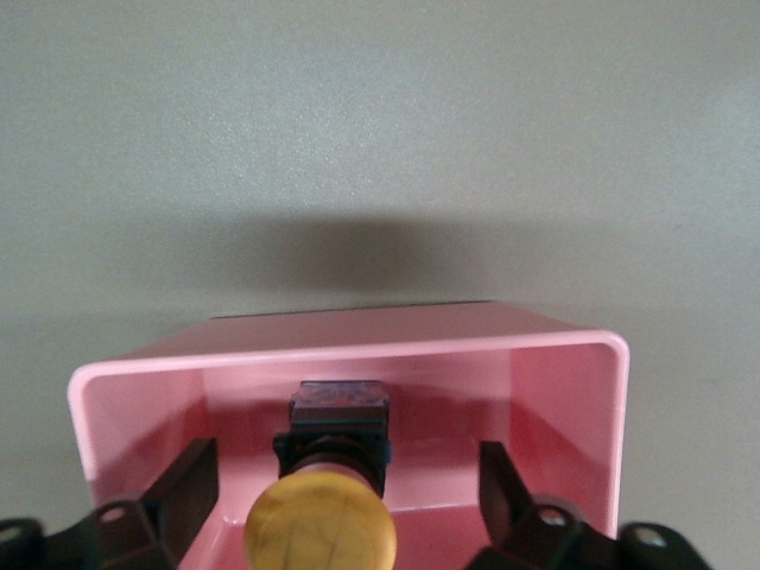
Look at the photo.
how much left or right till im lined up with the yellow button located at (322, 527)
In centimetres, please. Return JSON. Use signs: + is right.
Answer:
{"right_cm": -0.4}
